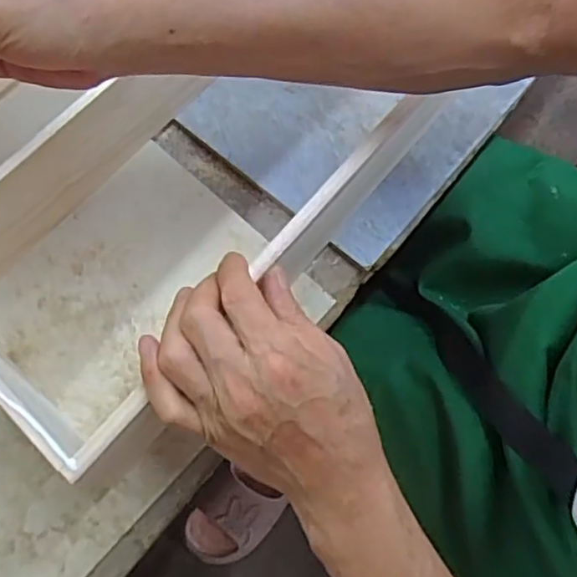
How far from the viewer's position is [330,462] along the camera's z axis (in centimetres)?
31.4

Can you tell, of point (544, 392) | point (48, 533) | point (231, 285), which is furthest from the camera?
point (544, 392)

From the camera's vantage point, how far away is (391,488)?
32.1 cm

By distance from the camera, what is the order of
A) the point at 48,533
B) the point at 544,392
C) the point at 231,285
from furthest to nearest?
the point at 544,392 → the point at 48,533 → the point at 231,285

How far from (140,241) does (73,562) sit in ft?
0.67

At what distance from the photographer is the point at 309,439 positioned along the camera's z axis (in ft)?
1.01

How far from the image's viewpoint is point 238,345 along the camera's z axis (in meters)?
0.31

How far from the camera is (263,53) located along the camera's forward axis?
0.995 ft

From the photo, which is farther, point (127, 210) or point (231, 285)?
point (127, 210)

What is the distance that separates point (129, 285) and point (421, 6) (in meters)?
0.26

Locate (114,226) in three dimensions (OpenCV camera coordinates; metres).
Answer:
(-0.128, -0.047, 0.444)

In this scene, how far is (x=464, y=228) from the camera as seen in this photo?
0.52 meters

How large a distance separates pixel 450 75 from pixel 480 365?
23.8cm

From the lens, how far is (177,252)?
0.44m

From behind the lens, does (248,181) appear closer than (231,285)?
No

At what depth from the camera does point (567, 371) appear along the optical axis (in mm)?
428

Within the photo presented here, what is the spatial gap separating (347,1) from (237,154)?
0.19 metres

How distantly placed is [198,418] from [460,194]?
31.4cm

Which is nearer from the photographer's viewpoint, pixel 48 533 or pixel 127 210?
pixel 48 533

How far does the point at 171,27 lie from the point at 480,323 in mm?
334

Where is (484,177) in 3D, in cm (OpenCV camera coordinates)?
(16.3, -9.7, 53.2)

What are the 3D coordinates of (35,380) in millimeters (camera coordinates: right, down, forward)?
(-168, 58, 412)

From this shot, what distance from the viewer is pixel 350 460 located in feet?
1.04
